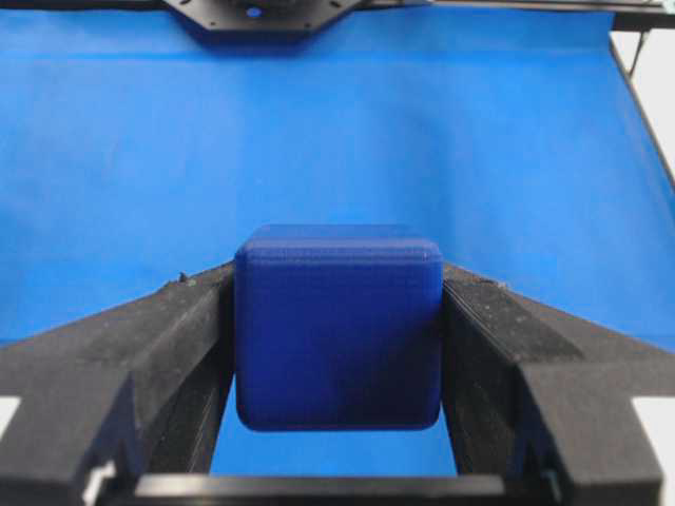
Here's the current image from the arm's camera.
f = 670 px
Q1. Depth estimate for the point at 333,442, please. Give it in meters. Round it. Answer in a sentence.
A1. It's about 0.38 m away.

Q2. For the point at 564,449 and the point at 223,460, which is farther from the camera? Tell me briefly.
A2. the point at 223,460

Q3. Compare the depth of the point at 461,53 and the point at 66,378. Which is farther? Answer in a sentence.
A3. It's the point at 461,53.

